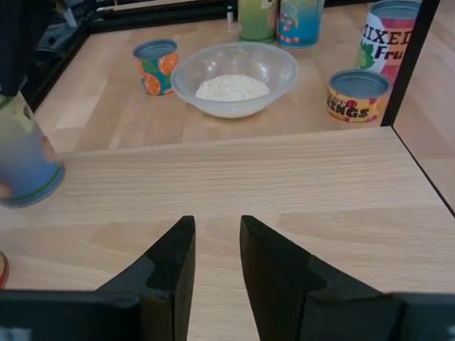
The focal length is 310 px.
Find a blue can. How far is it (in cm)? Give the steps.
Position in the image: (300, 18)
Opposite edges: (277, 19), (320, 25)
Apparent size = sqrt((320 - 277)**2 + (25 - 19)**2) = 43 px
True size ~ 6.7 cm
Distance = focal length * true size / apparent size = 310 * 6.7 / 43 = 48.3 cm
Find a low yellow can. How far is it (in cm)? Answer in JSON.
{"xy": [358, 86], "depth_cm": 35.4}
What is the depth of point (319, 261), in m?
0.07
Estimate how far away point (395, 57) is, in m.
0.37
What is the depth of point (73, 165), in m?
0.30
